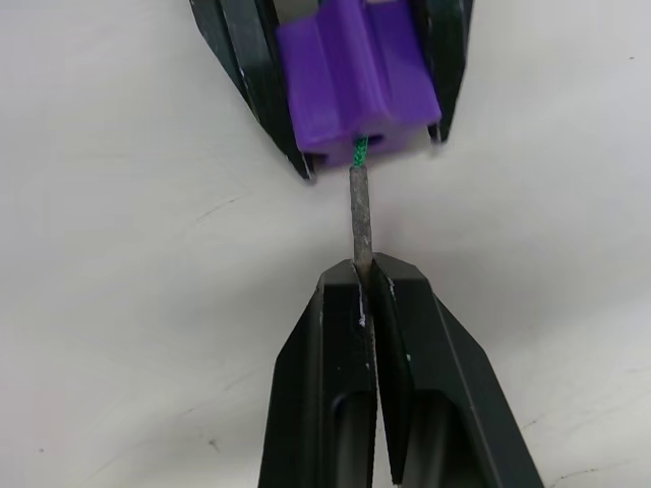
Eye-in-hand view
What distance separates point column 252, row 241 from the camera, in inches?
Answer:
4.2
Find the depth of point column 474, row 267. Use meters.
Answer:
0.099
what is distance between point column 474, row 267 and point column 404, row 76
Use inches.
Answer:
1.9
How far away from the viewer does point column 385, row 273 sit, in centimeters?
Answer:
7.9
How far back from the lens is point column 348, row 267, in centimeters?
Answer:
8.0
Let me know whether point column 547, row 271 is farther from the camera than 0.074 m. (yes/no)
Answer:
yes
